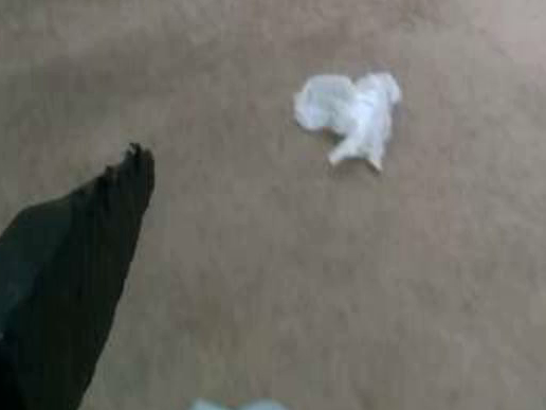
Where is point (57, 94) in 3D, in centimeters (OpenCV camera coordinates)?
(-19.9, -7.8, 50.1)

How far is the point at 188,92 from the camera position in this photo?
51.2 centimetres

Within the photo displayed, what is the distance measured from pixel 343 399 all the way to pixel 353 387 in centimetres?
1.0

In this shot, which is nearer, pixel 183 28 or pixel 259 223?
pixel 259 223

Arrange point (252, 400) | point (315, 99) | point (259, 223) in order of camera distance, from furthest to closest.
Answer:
1. point (315, 99)
2. point (259, 223)
3. point (252, 400)

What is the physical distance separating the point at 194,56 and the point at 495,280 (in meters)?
0.338

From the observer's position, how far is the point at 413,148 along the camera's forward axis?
478 millimetres

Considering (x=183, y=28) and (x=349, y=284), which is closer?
(x=349, y=284)

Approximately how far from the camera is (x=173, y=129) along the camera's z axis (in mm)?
483

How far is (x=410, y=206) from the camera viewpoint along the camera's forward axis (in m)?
0.440

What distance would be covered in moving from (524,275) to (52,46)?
0.477m

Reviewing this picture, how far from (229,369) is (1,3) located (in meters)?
0.420

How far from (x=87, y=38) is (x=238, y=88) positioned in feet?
0.546

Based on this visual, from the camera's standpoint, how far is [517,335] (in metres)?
0.373

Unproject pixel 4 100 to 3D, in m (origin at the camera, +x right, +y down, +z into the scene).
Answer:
(-0.242, -0.073, 0.491)

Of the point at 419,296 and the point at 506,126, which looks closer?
the point at 419,296

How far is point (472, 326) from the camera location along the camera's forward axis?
0.377 meters

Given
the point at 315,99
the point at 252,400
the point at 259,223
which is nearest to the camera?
the point at 252,400

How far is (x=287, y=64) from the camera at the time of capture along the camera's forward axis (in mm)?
545

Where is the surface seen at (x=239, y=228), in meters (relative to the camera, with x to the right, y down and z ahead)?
(-0.025, 0.013, 0.422)

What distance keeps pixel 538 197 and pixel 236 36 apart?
0.334m

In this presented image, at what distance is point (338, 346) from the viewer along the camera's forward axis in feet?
1.203

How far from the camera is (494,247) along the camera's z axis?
0.418 m
